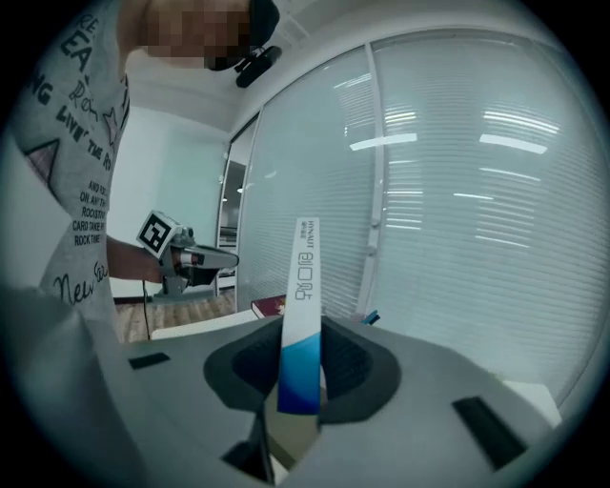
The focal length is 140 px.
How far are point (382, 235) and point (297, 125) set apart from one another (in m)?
0.841

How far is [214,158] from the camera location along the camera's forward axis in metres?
1.627

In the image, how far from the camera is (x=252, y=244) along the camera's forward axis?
40.64 inches

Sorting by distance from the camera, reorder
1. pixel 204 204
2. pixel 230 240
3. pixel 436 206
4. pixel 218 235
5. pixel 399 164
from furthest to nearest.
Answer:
pixel 230 240, pixel 218 235, pixel 204 204, pixel 399 164, pixel 436 206

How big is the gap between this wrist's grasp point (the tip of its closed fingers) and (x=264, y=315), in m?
0.429

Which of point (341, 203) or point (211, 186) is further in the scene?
point (211, 186)

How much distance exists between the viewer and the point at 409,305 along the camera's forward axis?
39.3cm

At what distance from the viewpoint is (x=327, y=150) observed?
0.618 meters

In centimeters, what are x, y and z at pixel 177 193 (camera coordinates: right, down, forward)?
(-154.8, -58.6, 133.9)

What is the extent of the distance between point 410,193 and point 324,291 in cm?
50.7

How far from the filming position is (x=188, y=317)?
1.345 meters

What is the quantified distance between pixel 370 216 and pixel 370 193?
3.56 inches

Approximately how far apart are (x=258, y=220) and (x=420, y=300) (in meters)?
0.990

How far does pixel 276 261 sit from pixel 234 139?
6.491ft

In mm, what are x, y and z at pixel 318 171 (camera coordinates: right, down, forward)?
(60, -346, 651)

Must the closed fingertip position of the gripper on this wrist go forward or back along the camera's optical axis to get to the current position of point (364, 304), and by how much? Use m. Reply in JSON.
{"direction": "forward", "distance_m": 0.368}

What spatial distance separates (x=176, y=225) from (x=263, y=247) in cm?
70.6

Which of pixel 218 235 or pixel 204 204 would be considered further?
pixel 218 235

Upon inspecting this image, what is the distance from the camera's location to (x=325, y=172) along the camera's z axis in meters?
0.625

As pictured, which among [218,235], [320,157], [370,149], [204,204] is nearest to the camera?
[370,149]

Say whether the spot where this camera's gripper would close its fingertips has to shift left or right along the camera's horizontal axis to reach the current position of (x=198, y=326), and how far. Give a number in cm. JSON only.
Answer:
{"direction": "left", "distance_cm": 35.8}

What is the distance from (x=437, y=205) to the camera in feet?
1.130

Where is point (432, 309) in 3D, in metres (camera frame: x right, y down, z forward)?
(0.397, 0.211, 0.343)

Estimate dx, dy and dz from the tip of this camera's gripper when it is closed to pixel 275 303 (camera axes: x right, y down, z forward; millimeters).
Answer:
(-118, 197, 448)

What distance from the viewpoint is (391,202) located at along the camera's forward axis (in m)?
0.440

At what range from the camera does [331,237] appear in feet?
1.972
